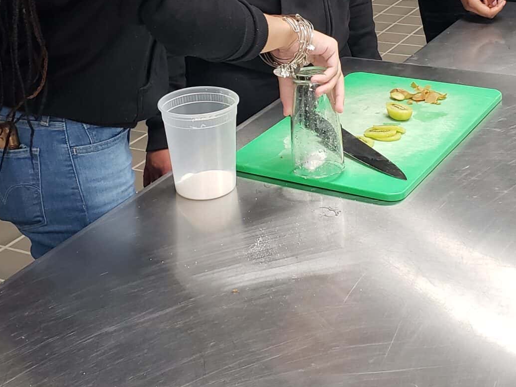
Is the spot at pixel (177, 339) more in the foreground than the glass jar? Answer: yes
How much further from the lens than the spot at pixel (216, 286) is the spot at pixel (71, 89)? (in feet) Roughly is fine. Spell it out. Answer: one foot
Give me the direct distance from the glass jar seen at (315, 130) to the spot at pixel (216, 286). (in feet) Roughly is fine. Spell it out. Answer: one foot
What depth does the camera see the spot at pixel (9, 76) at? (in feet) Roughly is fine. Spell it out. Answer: six feet
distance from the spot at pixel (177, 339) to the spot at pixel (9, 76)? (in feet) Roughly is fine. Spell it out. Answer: two feet
